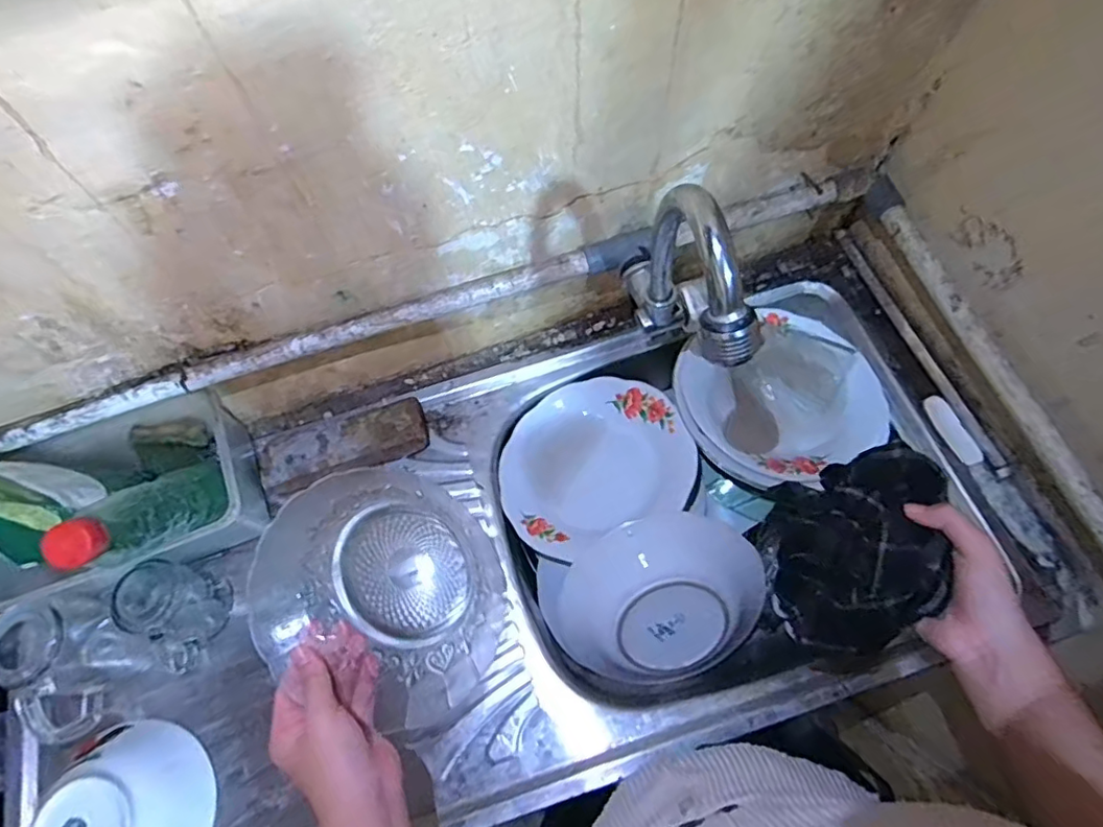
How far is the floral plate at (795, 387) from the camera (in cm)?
65.3
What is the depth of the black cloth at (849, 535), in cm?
48.2
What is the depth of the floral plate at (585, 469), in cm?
66.7
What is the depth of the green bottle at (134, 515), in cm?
50.7
